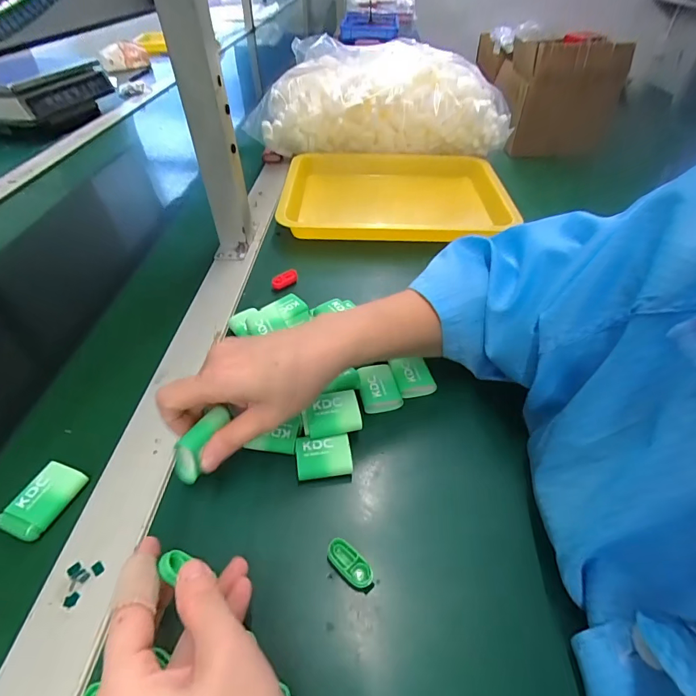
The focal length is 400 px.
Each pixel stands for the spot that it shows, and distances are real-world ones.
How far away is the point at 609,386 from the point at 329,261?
35.9 cm

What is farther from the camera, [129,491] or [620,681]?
[129,491]

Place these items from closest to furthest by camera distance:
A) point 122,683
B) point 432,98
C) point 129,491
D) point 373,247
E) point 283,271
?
point 122,683, point 129,491, point 283,271, point 373,247, point 432,98

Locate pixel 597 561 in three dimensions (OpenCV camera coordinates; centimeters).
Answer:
(14.6, 12.5, 23.4)

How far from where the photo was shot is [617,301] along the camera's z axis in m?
0.245

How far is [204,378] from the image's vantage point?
0.251 metres

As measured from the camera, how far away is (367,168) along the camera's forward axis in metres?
0.714

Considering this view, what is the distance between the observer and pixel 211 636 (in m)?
0.168

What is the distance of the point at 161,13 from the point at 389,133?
0.406m

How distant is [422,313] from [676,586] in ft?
0.694

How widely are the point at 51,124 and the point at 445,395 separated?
40.81 inches

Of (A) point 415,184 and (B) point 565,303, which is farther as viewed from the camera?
(A) point 415,184

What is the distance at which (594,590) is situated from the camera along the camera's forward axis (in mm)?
230

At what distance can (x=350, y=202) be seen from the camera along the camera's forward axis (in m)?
0.723

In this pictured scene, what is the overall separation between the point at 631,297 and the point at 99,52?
1647mm

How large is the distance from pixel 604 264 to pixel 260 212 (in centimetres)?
48.9

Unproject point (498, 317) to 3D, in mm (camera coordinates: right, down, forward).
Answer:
(118, -24, 312)

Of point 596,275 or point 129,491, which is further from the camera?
point 129,491

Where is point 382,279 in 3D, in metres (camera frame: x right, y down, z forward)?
(0.043, -0.086, 0.498)

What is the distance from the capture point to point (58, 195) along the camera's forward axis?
853mm

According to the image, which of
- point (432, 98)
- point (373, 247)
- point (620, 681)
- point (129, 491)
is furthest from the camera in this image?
point (432, 98)

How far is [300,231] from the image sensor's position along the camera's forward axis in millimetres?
539

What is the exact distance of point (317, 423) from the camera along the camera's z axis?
31.2 cm
